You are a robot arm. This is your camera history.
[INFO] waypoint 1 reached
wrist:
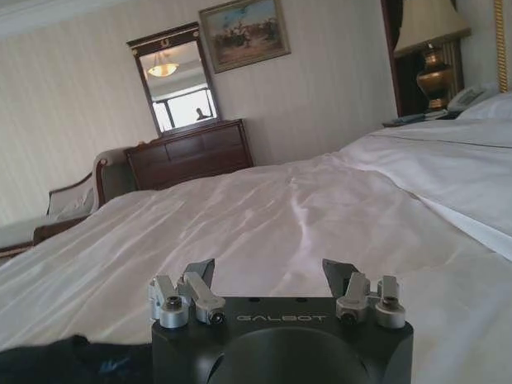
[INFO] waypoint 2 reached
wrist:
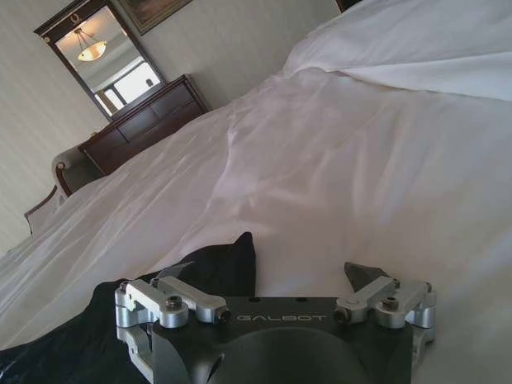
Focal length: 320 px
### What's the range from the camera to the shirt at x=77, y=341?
0.27 m.

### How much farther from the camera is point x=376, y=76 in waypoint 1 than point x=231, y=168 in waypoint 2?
2.79 m.

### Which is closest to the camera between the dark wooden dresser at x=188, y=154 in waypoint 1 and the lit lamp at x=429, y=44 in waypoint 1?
The lit lamp.

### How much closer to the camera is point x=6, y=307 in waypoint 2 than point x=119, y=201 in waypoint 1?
0.99 m.

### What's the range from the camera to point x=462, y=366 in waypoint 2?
0.11 m.

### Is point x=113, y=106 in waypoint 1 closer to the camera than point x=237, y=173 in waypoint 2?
No.

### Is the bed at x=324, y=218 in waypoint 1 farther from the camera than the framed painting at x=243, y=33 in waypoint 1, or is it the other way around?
The framed painting.

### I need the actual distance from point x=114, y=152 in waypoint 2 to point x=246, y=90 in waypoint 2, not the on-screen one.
1.39 m.

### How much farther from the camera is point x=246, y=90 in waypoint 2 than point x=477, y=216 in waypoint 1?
2.79 m.

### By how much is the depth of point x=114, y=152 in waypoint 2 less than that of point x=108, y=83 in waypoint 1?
0.45 m.

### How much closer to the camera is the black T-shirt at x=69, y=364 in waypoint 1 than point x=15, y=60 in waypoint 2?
2.58 m.

